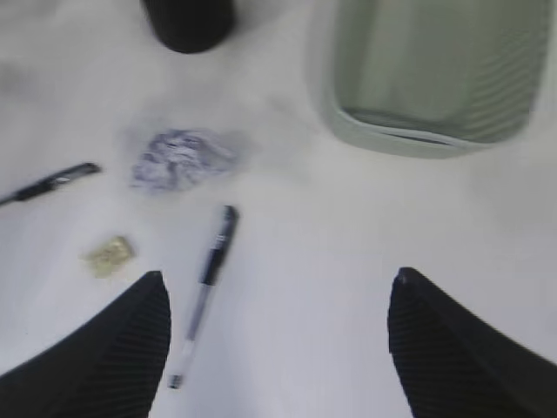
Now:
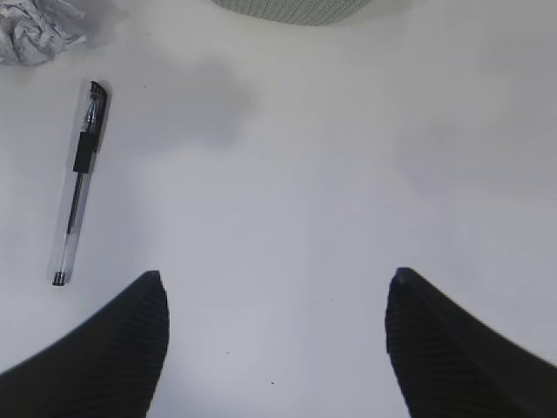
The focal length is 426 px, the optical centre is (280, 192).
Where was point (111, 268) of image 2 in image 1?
[221, 378]
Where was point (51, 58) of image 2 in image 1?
[197, 183]
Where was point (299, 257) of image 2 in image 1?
hidden
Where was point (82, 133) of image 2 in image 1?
[212, 250]
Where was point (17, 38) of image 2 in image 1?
[177, 174]
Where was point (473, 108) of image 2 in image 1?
out of view
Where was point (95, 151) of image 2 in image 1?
[220, 265]
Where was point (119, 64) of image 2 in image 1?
[251, 191]
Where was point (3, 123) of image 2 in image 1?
[152, 235]
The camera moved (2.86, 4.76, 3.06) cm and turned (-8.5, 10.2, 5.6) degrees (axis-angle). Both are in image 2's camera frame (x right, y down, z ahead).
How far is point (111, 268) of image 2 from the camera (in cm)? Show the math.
Match in image 1: (221, 378)
Lens distortion: small
With the camera's turn undone = (221, 378) rotated by (8.5, -10.2, -5.6) degrees = (162, 320)
Shift in y = 320 - 268 = 52 px
Pixels from centre = 320 - 192 = 128 px
Depth = (focal length * move down - pixels from centre * move ahead) / shift = (426 * 4.76 - 128 * 3.06) / 52 = (2027.76 - 391.68) / 52 = 1636.08 / 52 = 31.5 cm
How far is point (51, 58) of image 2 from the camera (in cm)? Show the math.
Match in image 1: (197, 183)
Lens distortion: small
With the camera's turn undone = (197, 183) rotated by (8.5, -10.2, -5.6) degrees = (109, 129)
Shift in y = 129 - 58 = 71 px
Pixels from centre = 129 - 192 = -63 px
Depth = (focal length * move down - pixels from centre * move ahead) / shift = (426 * 4.76 - (-63) * 3.06) / 71 = (2027.76 - (-192.78)) / 71 = 2220.54 / 71 = 31.3 cm
